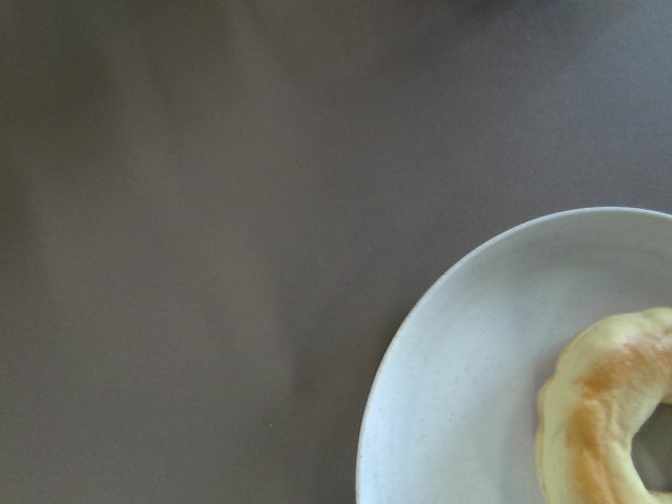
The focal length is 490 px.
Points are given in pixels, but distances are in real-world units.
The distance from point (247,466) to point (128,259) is 9.5 centimetres.
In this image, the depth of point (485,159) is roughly 21.5 centimetres.
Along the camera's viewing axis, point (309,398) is 19.8 centimetres out.
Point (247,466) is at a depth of 19.3 centimetres.
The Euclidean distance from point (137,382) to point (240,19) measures 15.9 centimetres.
